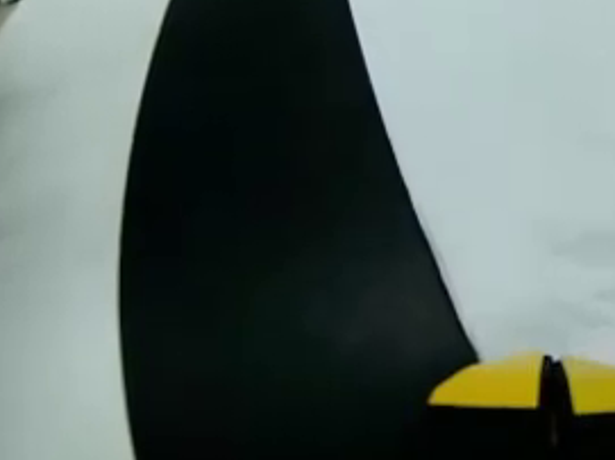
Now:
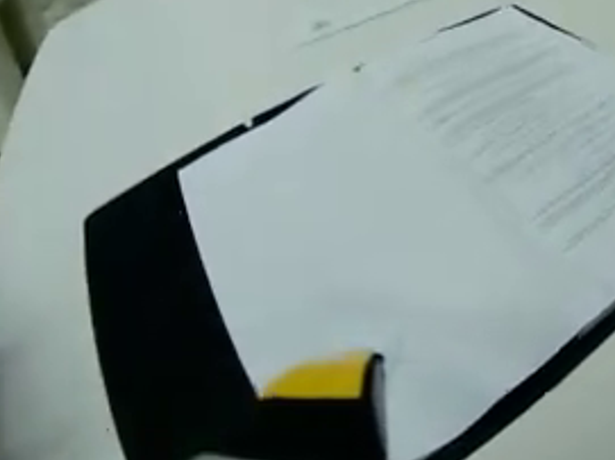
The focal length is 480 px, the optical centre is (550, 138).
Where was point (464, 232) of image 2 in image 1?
out of view
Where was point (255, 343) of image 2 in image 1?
[421, 146]
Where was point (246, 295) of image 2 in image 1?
[417, 84]
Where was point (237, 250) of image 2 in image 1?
[411, 32]
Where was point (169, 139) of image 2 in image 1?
out of view
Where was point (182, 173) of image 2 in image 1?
out of view
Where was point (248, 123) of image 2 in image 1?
out of view
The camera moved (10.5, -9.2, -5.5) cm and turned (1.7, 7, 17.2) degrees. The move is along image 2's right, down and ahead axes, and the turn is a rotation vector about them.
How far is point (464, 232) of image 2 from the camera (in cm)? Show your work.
Same point in image 1: out of view, so can't triangulate
Estimated depth ≈ 28.0 cm
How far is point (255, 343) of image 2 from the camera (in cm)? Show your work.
Same point in image 1: (421, 146)
Lens distortion: too large to triangulate
Estimated depth ≈ 21.5 cm
